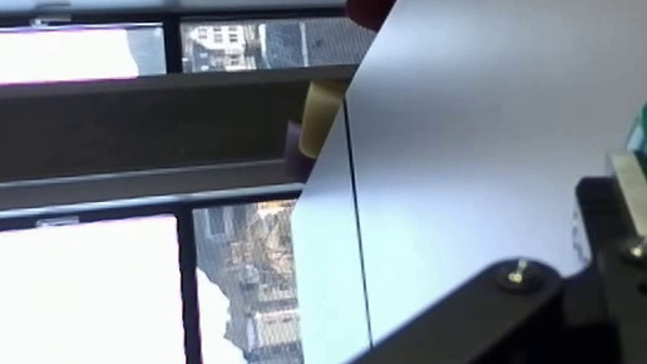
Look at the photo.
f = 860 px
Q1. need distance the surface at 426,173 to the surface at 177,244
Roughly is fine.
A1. 2.7m.

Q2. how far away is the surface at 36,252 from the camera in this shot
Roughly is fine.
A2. 3.6m.

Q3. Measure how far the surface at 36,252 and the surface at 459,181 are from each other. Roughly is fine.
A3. 2.9m.

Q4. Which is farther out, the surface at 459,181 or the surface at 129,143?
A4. The surface at 129,143.

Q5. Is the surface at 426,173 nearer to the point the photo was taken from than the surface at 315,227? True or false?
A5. True.

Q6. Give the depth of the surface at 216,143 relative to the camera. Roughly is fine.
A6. 3.4m.

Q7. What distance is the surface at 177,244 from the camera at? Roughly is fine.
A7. 3.6m.

